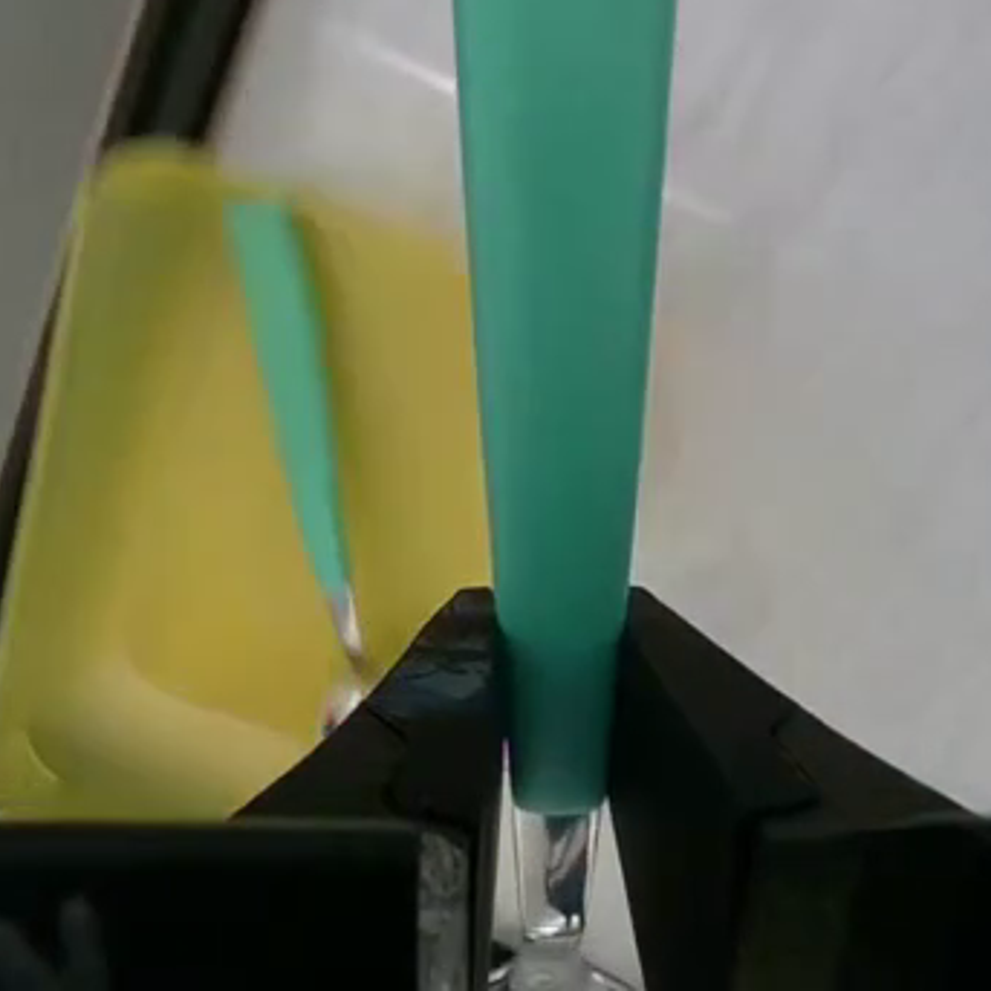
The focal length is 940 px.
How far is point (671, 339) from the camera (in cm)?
25.3
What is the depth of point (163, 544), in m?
0.282
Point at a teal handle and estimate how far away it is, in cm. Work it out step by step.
Location: (270, 252)
Endpoints: (259, 201), (342, 594)
Apparent size = sqrt((342 - 259)**2 + (594 - 201)**2) = 402 px
Real size ~ 11.2 cm
Depth = focal length * real size / apparent size = 940 * 11.2 / 402 = 26.2 cm
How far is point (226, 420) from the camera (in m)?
0.271
